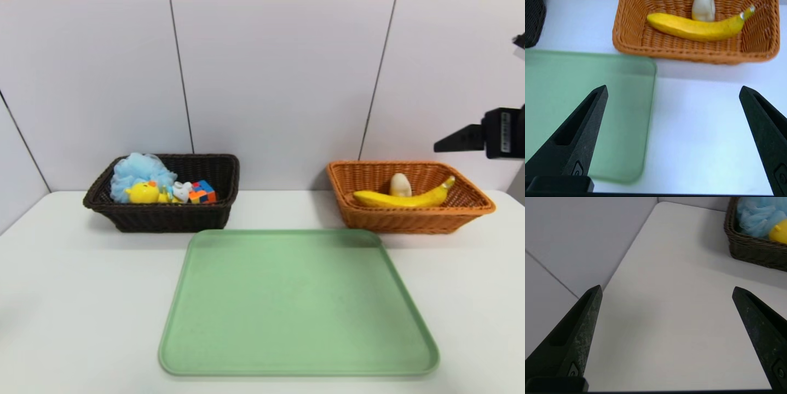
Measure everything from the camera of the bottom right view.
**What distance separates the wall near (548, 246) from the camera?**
I'd estimate 25.5 centimeters.

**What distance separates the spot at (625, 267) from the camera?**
I'd estimate 45.3 centimeters.

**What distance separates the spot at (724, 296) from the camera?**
I'd estimate 38.7 centimeters.

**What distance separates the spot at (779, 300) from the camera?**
I'd estimate 37.0 centimeters.

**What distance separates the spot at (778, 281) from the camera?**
I'd estimate 39.0 centimeters.

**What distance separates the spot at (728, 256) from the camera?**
I'd estimate 43.6 centimeters.

